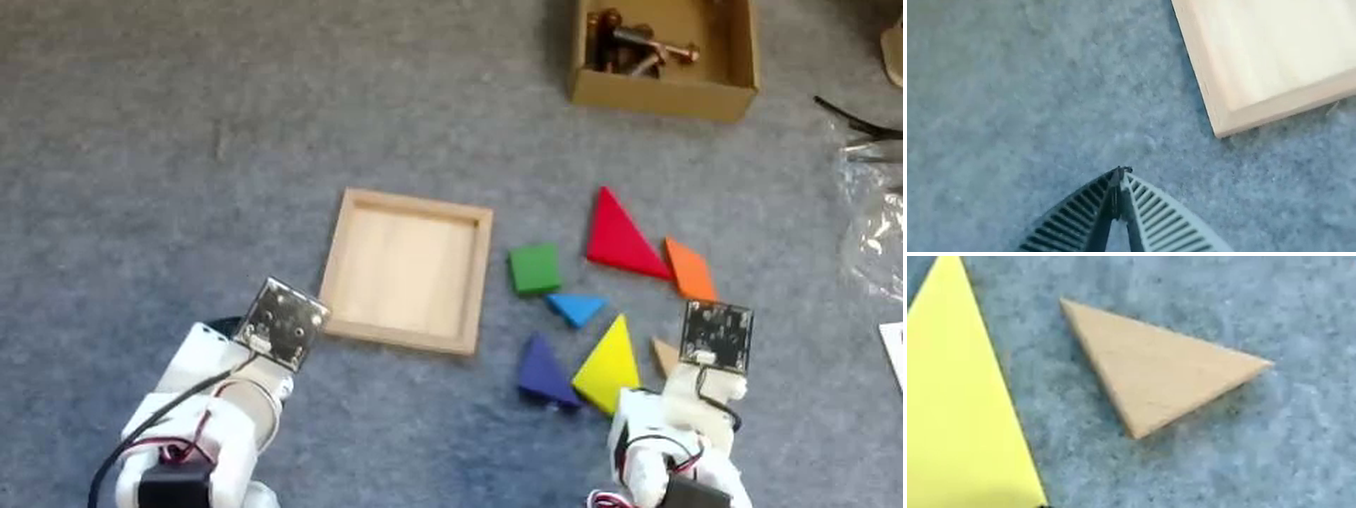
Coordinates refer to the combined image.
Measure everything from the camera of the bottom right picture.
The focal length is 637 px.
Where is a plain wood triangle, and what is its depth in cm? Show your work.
Pixel: (1157, 367)
Endpoints: (1133, 438), (1167, 328)
Apparent size = √((1167 - 1133)² + (438 - 328)²) = 115 px
True size ≈ 2.4 cm
Depth = focal length · true size / apparent size = 637 · 2.4 / 115 = 13.3 cm
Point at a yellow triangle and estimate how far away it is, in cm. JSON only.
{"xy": [930, 450], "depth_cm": 13.0}
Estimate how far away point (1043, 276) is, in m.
0.15
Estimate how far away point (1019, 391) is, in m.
0.14
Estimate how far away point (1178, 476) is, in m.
0.14
